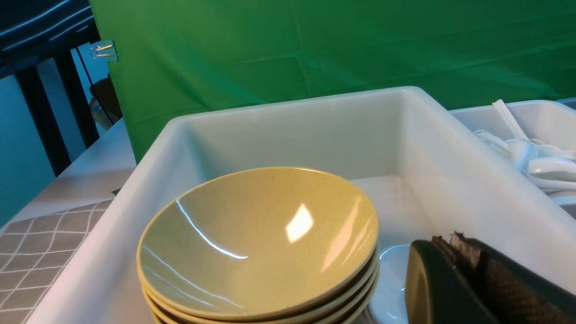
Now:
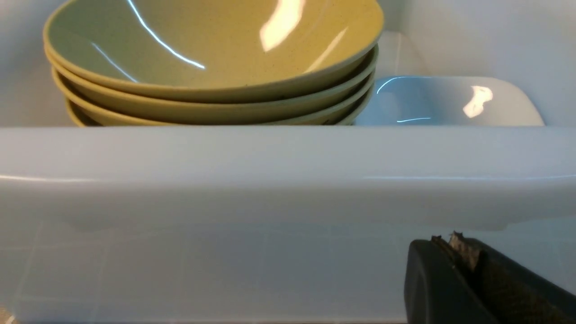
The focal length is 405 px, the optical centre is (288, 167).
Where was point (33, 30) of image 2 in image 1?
[131, 261]
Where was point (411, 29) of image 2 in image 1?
[408, 174]
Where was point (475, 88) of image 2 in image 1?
hidden
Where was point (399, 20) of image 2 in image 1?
[397, 166]
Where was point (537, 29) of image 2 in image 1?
[498, 205]
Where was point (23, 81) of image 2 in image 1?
[127, 303]
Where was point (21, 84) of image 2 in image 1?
[127, 306]
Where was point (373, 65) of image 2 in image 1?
[375, 262]
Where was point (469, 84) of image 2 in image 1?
hidden
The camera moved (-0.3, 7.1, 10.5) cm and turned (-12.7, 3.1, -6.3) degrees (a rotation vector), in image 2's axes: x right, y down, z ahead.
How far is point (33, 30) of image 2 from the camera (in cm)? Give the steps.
Match in image 1: (131, 261)
Lens distortion: small
With the camera's turn undone = (131, 261) rotated by (12.7, -3.1, 6.3) degrees = (104, 152)
Shift in y = 152 - 30 = 122 px
Pixels from centre = 152 - 167 = -15 px
Depth = (focal length * move down - pixels from centre * move ahead) / shift = (405 * 7.1 - (-15) * 10.5) / 122 = (2875.5 - (-157.5)) / 122 = 3033 / 122 = 24.9 cm
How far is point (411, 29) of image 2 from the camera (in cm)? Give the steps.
Match in image 1: (408, 174)
Lens distortion: small
With the camera's turn undone = (408, 174) rotated by (12.7, -3.1, 6.3) degrees = (390, 96)
Shift in y = 96 - 29 = 67 px
Pixels from centre = 96 - 167 = -71 px
Depth = (focal length * move down - pixels from centre * move ahead) / shift = (405 * 7.1 - (-71) * 10.5) / 67 = (2875.5 - (-745.5)) / 67 = 3621 / 67 = 54.0 cm
